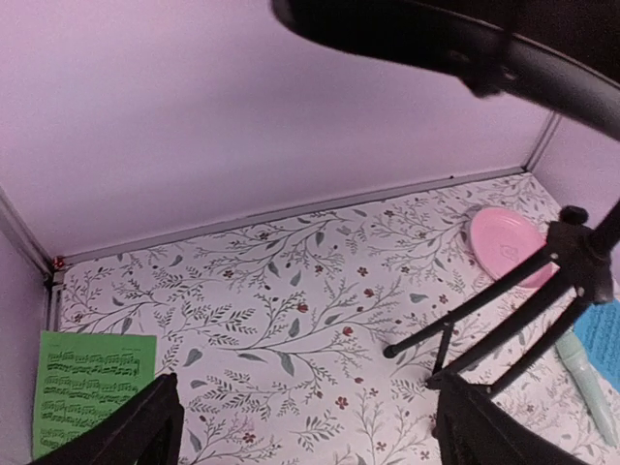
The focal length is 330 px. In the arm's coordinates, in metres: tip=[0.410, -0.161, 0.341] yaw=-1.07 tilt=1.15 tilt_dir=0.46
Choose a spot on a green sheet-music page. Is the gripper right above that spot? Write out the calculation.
Green sheet-music page: pixel (89, 373)
Where the gripper would land: (285, 445)
Offset right in the picture ≈ -0.285 m
Offset up in the picture ≈ 0.061 m
Picture right, in the arm's axes = (cos(yaw), sin(yaw)) = (cos(-1.07), sin(-1.07)) = (0.480, -0.877)
Picture up, in the arm's axes = (-sin(yaw), cos(yaw)) = (0.877, 0.480)
Move = offset right × picture right + offset up × picture up = -0.285 × (0.480, -0.877) + 0.061 × (0.877, 0.480) = (-0.083, 0.279) m
Target = tip + move = (0.410, -0.161) + (-0.083, 0.279) = (0.327, 0.118) m
Distance to move = √((-0.083)² + 0.279²) = 0.291 m
Lined up (within 0.02 m)? 0.291 ≥ 0.02, so no
